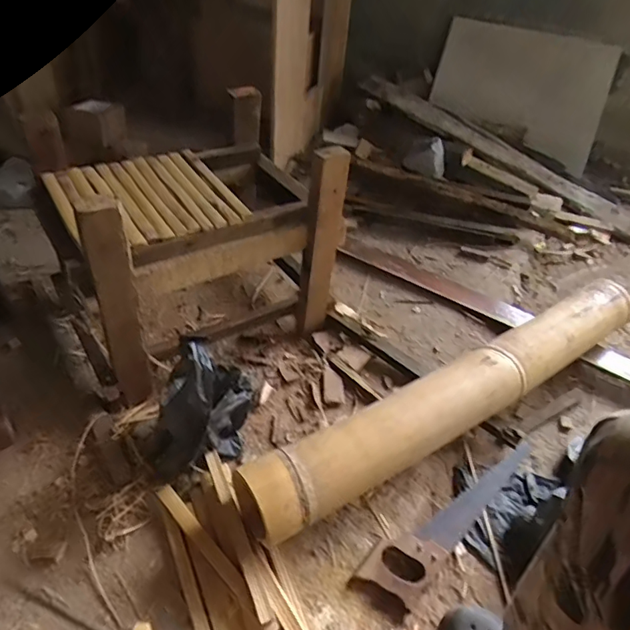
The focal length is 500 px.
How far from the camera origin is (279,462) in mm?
708

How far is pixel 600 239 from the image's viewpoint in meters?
1.613

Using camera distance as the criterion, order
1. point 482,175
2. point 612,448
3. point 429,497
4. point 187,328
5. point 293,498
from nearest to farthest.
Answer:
point 612,448
point 293,498
point 429,497
point 187,328
point 482,175

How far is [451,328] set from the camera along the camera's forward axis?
1.174m

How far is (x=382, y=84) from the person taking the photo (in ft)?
5.713

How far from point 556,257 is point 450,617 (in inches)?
44.37

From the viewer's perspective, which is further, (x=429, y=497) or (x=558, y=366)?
(x=558, y=366)

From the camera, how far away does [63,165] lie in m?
0.903

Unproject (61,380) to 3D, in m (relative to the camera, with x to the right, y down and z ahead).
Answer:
(-0.545, 0.141, 1.071)

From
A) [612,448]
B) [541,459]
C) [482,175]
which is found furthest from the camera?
[482,175]

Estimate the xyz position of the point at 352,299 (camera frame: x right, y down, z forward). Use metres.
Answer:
(0.092, -0.039, 1.236)

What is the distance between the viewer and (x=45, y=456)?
2.763 feet

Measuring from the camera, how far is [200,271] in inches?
33.99

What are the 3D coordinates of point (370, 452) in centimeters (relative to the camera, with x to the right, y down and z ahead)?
(8.4, 20.9, 76.0)

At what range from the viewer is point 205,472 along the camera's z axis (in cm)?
81.3

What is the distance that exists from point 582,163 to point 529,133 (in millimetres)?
308

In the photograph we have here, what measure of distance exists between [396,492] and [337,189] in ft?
1.760

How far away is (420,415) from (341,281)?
0.524 meters

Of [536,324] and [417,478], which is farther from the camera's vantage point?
[536,324]

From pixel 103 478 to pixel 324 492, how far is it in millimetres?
371

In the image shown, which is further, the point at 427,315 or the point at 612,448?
the point at 427,315

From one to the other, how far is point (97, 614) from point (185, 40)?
5.473 feet

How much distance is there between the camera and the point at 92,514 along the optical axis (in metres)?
0.766
